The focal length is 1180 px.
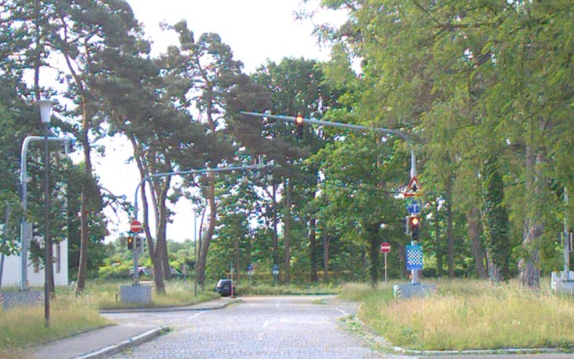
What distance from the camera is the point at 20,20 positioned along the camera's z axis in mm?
59103

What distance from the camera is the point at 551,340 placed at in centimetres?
2386

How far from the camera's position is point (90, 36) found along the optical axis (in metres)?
62.2

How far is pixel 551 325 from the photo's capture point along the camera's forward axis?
2525cm

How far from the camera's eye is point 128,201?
2537 inches

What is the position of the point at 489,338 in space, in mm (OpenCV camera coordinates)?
(4189, 3137, 24087)

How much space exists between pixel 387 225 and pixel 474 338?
52.4 meters

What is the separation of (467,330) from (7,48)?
39.2 meters

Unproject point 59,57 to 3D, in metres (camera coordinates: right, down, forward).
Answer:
(-11.12, -5.65, 58.46)

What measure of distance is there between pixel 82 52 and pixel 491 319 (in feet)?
157

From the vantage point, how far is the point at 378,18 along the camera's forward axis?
51.4 feet

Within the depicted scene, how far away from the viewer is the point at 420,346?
24.7 meters

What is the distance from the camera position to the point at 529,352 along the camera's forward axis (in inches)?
925

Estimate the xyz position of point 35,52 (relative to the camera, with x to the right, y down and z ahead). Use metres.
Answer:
(-12.12, -5.81, 57.73)

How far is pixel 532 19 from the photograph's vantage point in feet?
46.7
